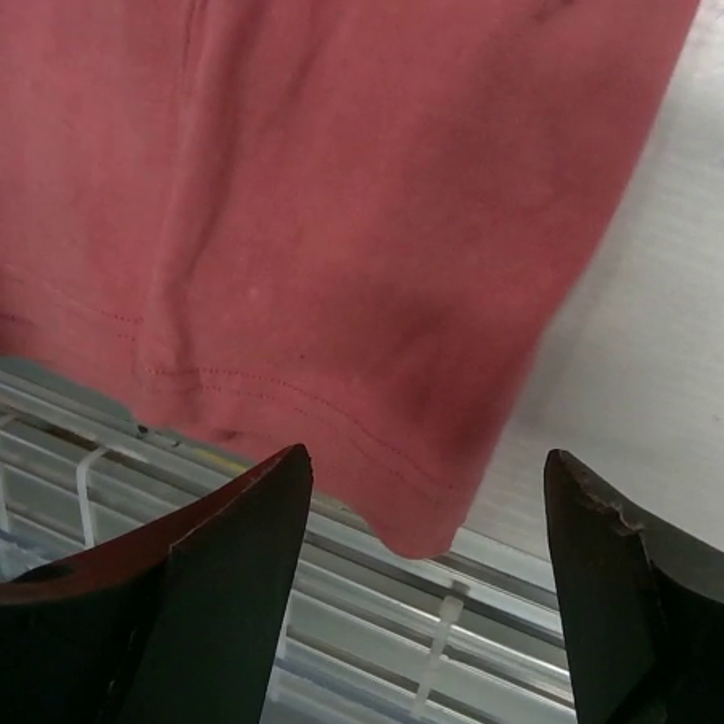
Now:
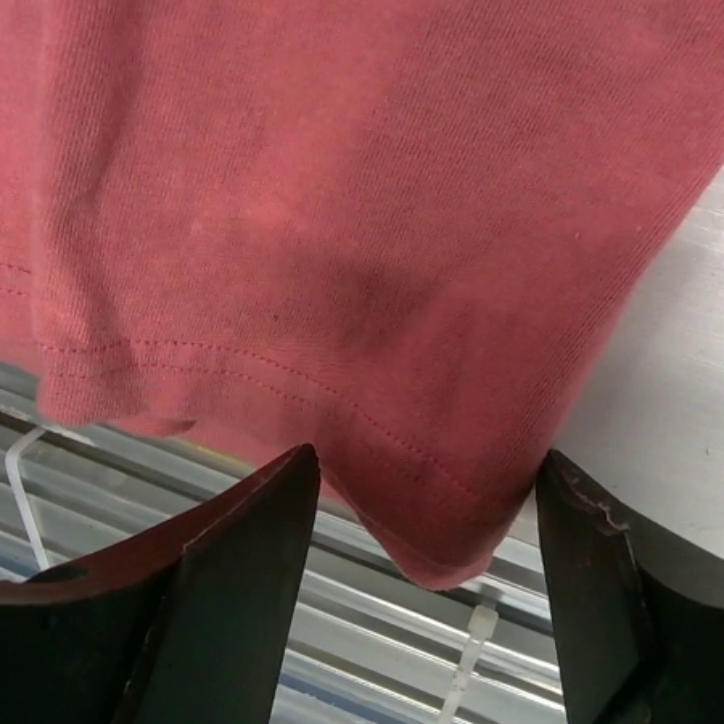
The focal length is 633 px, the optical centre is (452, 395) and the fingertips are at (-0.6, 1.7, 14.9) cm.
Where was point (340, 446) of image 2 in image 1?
[339, 453]
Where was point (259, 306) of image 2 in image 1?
[291, 348]
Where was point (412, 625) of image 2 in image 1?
[389, 610]
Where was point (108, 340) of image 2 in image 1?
[187, 367]
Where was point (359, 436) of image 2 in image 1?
[354, 445]
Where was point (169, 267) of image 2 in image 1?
[232, 319]
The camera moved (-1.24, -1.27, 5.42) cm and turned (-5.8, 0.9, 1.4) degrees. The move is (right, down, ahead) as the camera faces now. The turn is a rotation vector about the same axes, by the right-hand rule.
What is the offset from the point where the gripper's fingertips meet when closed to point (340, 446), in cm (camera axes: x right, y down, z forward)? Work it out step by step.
In image 1: (339, 453)
Lens distortion: small
Corrected for the turn = (339, 453) rotated by (5.8, -0.9, -1.4) degrees = (330, 392)
Parallax in y = 392 - 446 = -54 px
Pixels from centre = 392 - 395 = -3 px
Depth = (focal length × move down - pixels from centre × move ahead) / parallax = (633 × (-1.27) - (-3) × 5.42) / (-54) = (-803.91 - (-16.26)) / (-54) = -787.65 / (-54) = 14.6 cm
Right of the camera = (x - centre x) × depth / focal length = (340 - 452) × 14.6 / 633 = -2.6 cm
Down from the camera = (y - centre y) × depth / focal length = (446 - 395) × 14.6 / 633 = 1.2 cm
Offset = (right, down, depth) - fingertips = (-2.6, 1.2, 14.6) - (-0.6, 1.7, 14.9) = (-2.0, -0.5, -0.3) cm
Between the fingers? yes
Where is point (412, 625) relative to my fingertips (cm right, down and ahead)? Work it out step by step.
In image 1: (389, 610)
Lens distortion: small
Corrected for the turn = (389, 610) rotated by (5.8, -0.9, -1.4) degrees = (385, 542)
Parallax in y = 542 - 625 = -83 px
Pixels from centre = 542 - 395 = 147 px
Depth = (focal length × move down - pixels from centre × move ahead) / parallax = (633 × (-1.27) - 147 × 5.42) / (-83) = (-803.91 - 796.74) / (-83) = -1600.65 / (-83) = 19.3 cm
Right of the camera = (x - centre x) × depth / focal length = (412 - 452) × 19.3 / 633 = -1.2 cm
Down from the camera = (y - centre y) × depth / focal length = (625 - 395) × 19.3 / 633 = 7.0 cm
Offset = (right, down, depth) - fingertips = (-1.2, 7.0, 19.3) - (-0.6, 1.7, 14.9) = (-0.6, 5.3, 4.4) cm
Between the fingers? no
